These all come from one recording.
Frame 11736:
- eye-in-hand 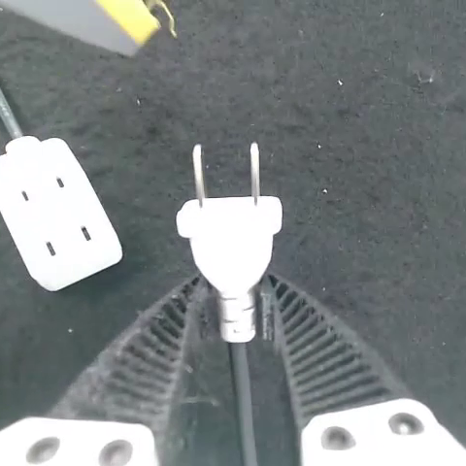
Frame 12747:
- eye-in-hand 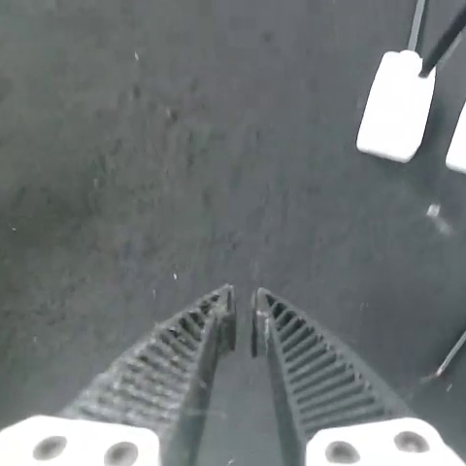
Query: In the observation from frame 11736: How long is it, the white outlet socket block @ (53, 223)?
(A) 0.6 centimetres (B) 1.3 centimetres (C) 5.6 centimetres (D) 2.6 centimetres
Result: (C) 5.6 centimetres
